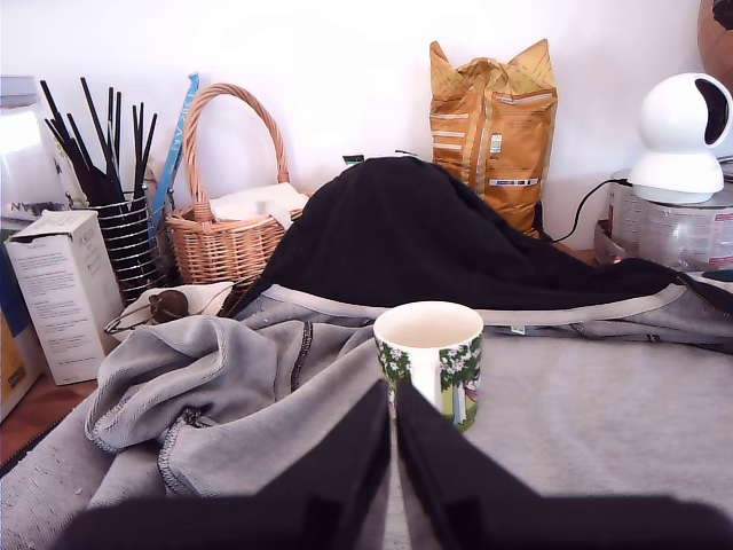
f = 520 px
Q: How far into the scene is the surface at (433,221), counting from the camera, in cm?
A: 55.7
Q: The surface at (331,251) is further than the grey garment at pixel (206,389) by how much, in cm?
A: 16.9
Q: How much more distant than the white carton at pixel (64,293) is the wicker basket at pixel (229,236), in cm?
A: 13.9
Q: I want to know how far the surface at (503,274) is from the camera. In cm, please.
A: 54.8
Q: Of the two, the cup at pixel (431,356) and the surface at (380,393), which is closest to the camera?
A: surface at (380,393)
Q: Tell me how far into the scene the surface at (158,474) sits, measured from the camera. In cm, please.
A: 33.7
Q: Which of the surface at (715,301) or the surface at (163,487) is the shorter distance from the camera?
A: surface at (163,487)
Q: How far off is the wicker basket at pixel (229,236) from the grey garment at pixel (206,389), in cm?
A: 25.4
